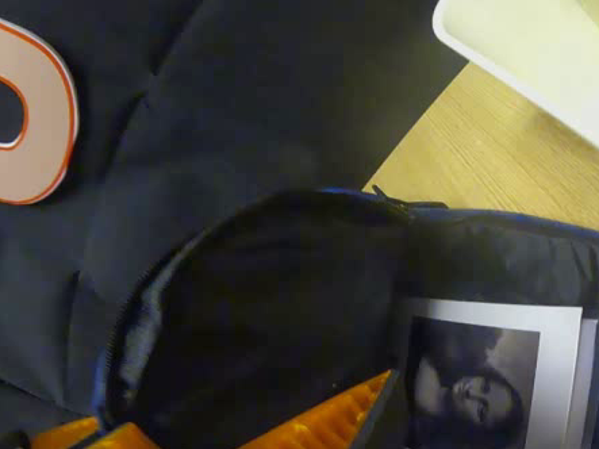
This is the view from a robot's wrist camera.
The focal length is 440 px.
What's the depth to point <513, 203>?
About 34.8 cm.
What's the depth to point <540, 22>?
About 20.9 cm.
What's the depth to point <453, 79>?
About 47.7 cm.
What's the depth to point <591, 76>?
About 23.1 cm.
